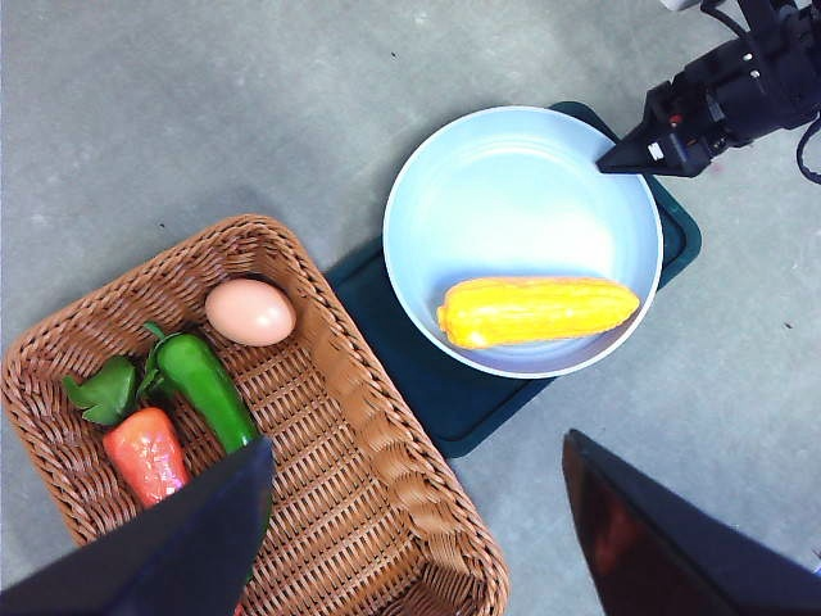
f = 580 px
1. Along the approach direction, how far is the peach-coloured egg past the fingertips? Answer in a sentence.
Looking down the gripper's axis, the fingertips are behind the peach-coloured egg by 0.249 meters.
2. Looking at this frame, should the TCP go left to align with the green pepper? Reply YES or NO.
YES
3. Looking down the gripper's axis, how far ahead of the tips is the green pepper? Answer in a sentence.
The green pepper lies ahead of the gripper tips, along the gripper axis, by 0.227 meters.
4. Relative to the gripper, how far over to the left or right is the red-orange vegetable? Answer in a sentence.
Seen from the wrist camera, the red-orange vegetable is offset from the fingertips by 0.167 meters to the left.
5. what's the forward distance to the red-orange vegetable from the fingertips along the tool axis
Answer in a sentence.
The forward offset of the red-orange vegetable from the gripper's fingertips along the tool axis is 0.199 meters.
